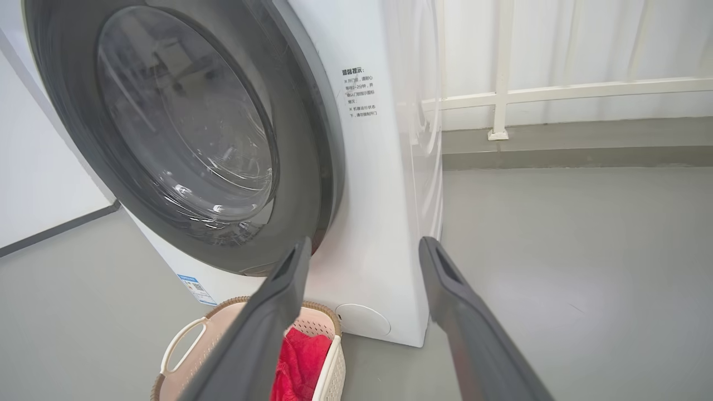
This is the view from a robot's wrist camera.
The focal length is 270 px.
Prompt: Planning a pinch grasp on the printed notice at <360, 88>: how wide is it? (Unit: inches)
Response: Approximately 1.2 inches

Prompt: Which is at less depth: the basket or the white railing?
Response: The basket

